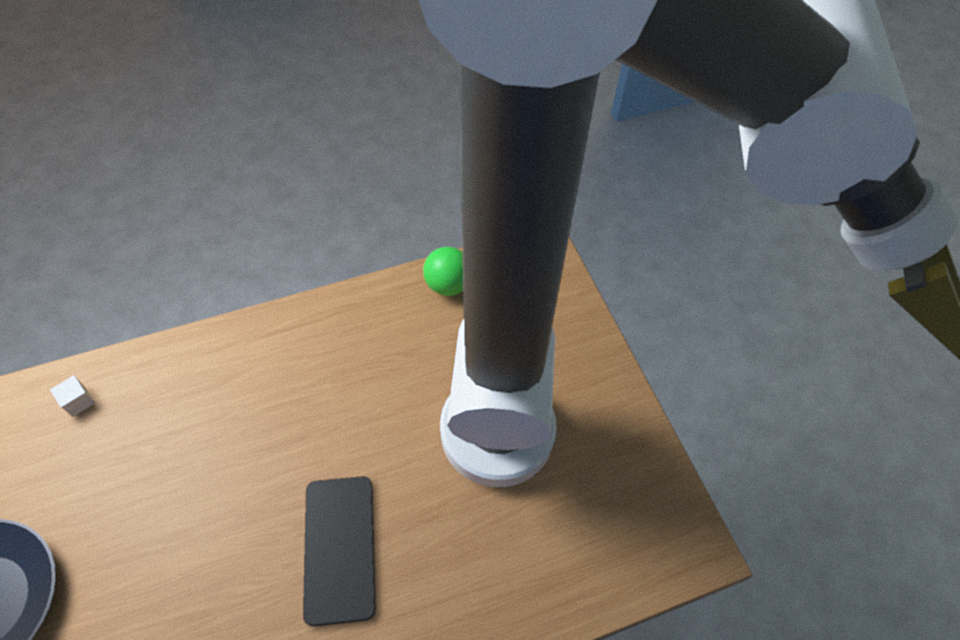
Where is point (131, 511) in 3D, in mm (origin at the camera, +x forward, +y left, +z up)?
(823, 404, -222)

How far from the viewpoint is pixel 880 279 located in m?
2.01

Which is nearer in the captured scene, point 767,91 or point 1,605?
point 767,91

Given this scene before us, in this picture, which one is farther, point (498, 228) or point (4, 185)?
point (4, 185)

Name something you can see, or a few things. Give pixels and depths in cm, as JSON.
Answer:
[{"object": "cube", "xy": [72, 396], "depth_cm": 86.4}, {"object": "ball", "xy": [444, 271], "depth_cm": 93.6}]

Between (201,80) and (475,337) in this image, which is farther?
(201,80)

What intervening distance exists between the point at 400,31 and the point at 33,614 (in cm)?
225.2

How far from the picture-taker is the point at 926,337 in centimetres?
191.6

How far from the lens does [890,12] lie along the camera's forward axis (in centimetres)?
266.1

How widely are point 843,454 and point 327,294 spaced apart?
54.39 inches

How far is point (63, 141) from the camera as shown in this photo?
2230 millimetres

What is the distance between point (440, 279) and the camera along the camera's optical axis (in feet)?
3.08

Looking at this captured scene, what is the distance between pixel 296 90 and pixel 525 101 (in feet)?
7.18

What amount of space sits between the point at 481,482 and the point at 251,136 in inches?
69.91

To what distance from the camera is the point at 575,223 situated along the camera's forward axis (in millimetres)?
2099

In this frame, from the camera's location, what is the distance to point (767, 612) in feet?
5.06

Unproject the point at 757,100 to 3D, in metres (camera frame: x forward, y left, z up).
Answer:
(0.439, -0.172, 0.136)

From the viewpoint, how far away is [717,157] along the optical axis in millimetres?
2251
